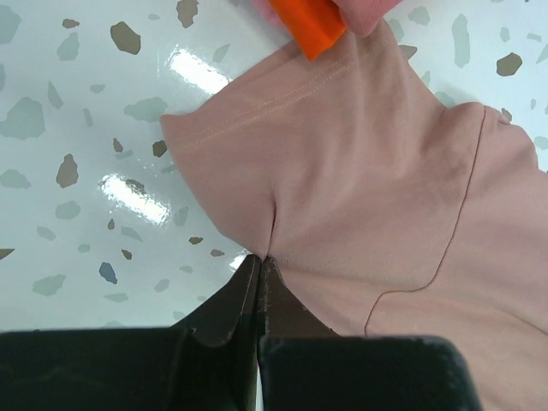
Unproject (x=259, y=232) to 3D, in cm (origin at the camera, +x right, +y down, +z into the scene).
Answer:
(-1.3, 1.6, 21.9)

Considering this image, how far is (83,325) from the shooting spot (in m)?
0.221

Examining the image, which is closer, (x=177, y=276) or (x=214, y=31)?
(x=214, y=31)

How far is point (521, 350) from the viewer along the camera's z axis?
0.266 metres

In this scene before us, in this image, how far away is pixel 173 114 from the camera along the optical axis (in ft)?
0.667

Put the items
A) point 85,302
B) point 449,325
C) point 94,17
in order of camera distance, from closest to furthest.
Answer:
point 94,17 → point 85,302 → point 449,325

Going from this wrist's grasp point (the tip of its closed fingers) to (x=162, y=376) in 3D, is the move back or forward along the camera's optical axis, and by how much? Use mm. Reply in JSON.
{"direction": "back", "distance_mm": 117}

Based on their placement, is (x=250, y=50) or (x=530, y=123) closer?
(x=250, y=50)

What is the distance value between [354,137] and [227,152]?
0.082m

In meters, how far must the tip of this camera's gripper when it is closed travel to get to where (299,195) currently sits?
0.077

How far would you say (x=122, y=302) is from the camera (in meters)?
0.221

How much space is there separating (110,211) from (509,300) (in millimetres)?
295

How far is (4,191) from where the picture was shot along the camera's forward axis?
0.655 feet

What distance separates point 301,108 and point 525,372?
279mm

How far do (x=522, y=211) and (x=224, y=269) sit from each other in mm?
216

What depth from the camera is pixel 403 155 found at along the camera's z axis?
0.221 metres

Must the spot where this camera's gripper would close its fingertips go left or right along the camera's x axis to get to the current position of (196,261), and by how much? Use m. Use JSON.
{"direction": "left", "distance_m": 0.047}

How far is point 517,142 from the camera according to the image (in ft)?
0.748

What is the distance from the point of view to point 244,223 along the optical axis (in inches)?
8.56

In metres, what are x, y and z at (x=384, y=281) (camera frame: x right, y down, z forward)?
(0.074, 0.052, 0.237)

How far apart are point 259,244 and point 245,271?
100mm

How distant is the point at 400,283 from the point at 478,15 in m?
0.186

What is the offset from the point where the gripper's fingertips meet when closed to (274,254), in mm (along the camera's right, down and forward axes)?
(5, 6, 74)

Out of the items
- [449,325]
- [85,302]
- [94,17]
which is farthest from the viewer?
[449,325]

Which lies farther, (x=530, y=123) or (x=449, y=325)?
(x=449, y=325)

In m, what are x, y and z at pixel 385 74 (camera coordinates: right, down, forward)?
(0.067, -0.084, 0.208)

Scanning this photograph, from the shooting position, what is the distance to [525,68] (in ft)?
0.737
